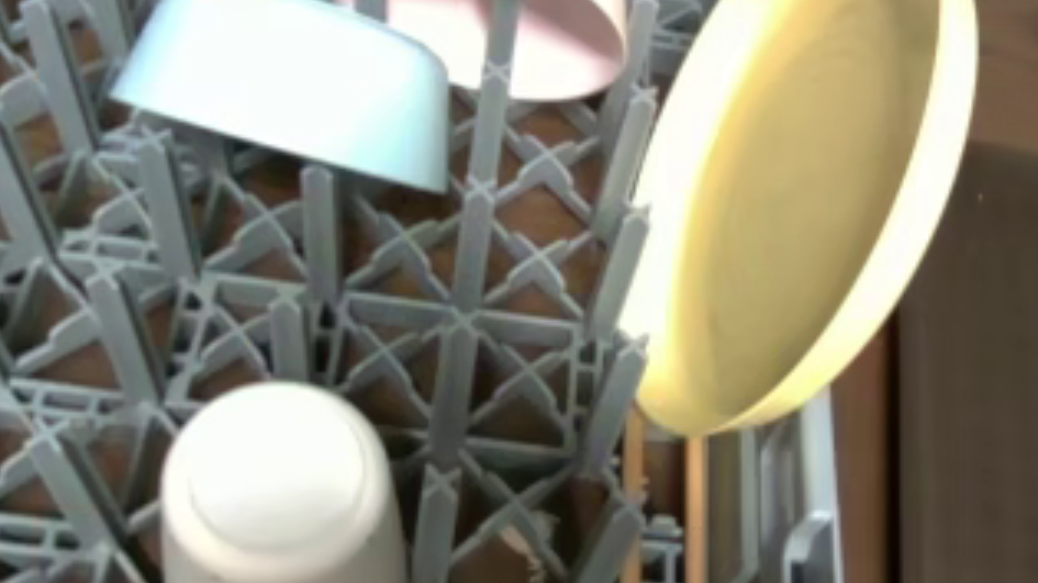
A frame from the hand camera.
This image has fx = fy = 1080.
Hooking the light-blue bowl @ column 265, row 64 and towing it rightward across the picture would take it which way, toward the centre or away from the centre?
toward the centre
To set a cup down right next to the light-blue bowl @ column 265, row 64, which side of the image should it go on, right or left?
left
